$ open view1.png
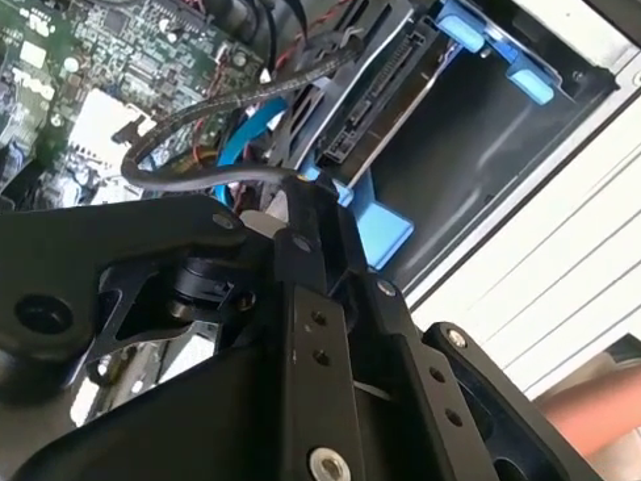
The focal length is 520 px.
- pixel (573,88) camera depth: 7.1 inches
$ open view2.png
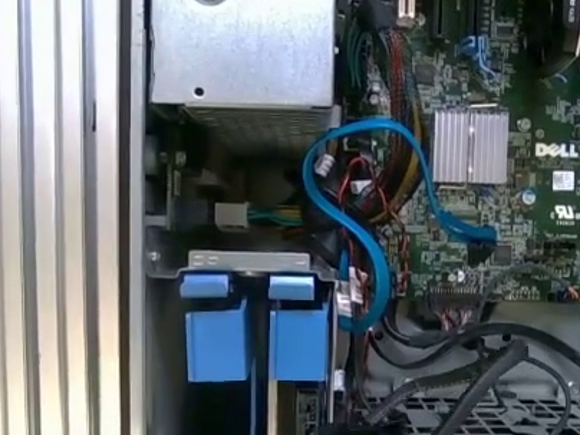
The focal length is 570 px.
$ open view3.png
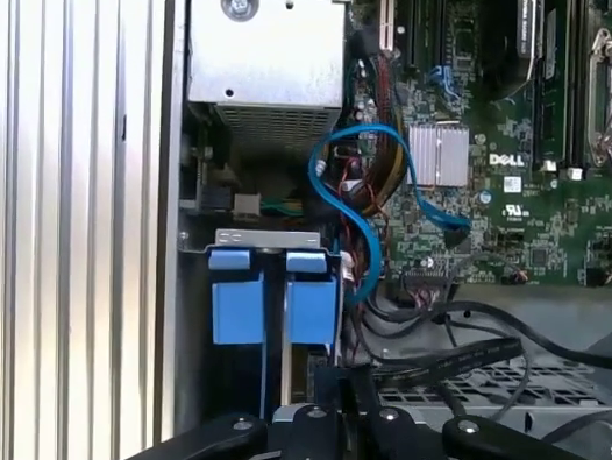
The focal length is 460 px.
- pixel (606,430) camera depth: 8.3 inches
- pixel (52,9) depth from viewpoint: 13.4 inches
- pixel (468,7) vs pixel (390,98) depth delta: 3.0 inches
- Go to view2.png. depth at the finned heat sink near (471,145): 13.1 inches
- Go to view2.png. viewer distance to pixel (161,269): 8.3 inches
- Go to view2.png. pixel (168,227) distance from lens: 8.5 inches
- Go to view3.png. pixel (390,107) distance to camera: 10.4 inches
